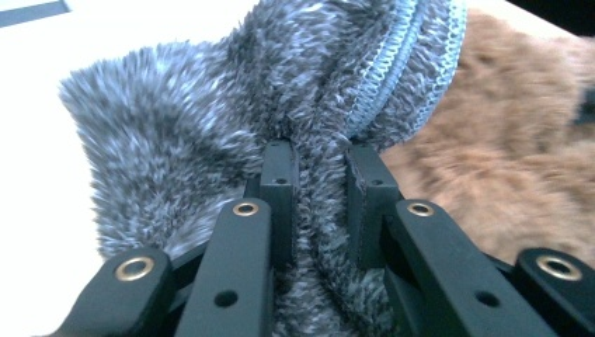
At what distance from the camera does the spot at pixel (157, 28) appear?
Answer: 32.6 cm.
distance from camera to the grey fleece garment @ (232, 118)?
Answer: 11.3 cm.
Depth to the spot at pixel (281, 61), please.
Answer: 9.8 cm.
